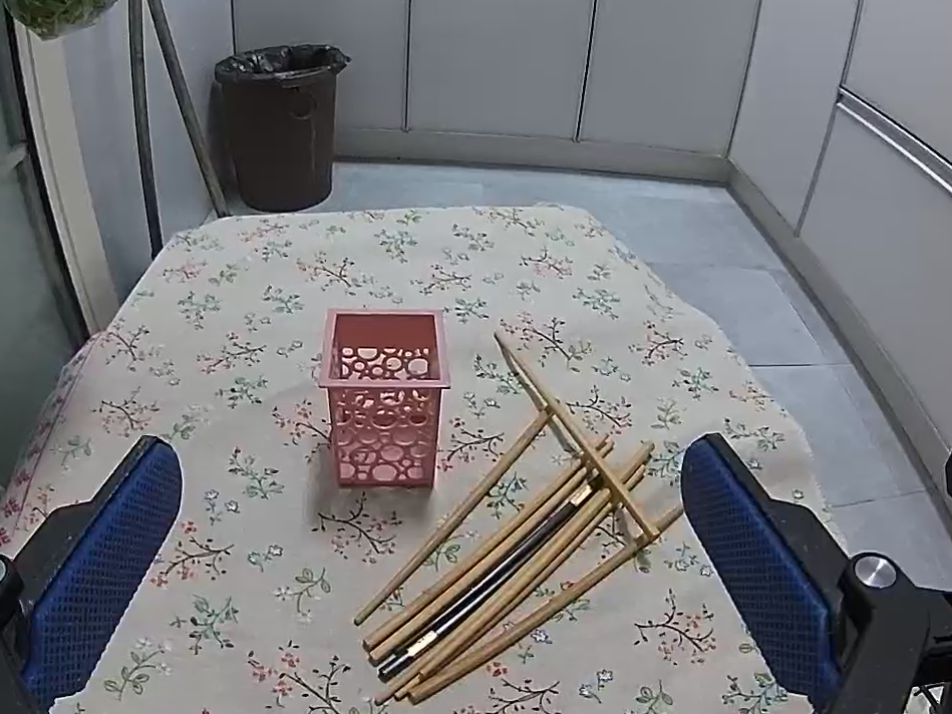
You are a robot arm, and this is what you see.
how long is the thing, the pink basket about 12.0 cm
So how far away from us is the dark waste bin in this picture? about 112.5 cm
To pick up the pink basket, how wide is it across? about 6.9 cm
Which one is closer to the lens, the pale chopstick located at <487, 483> or the pink basket, in this image? the pink basket
